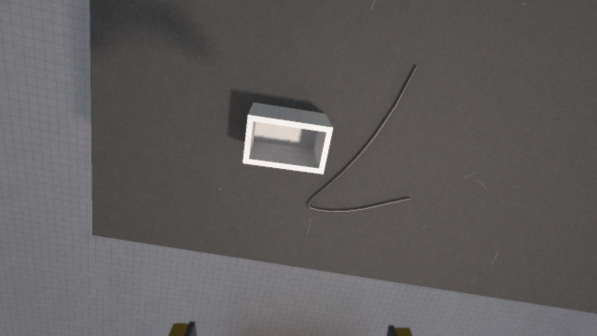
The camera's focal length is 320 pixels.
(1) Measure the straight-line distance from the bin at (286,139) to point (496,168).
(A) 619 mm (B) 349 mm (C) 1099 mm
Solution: B
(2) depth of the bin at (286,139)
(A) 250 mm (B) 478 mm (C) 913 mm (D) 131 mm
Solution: B
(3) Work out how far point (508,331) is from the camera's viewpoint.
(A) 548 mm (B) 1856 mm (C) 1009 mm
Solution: B
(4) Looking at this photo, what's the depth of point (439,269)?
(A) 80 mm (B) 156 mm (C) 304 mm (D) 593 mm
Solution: D
